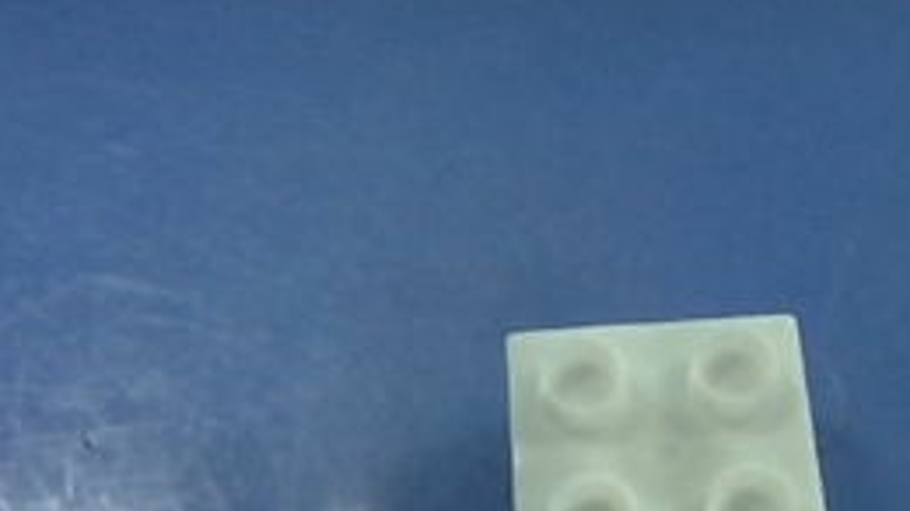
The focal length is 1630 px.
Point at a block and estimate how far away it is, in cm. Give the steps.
Location: (659, 439)
Edge pixels: (516, 500), (817, 482)
Size in pixels = sqrt((817 - 516)**2 + (500 - 482)**2) = 302 px
Actual size ~ 3.1 cm
Depth = focal length * actual size / size in pixels = 1630 * 3.1 / 302 = 16.7 cm
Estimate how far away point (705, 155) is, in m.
0.215
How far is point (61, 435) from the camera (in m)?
0.194
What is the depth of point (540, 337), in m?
0.178
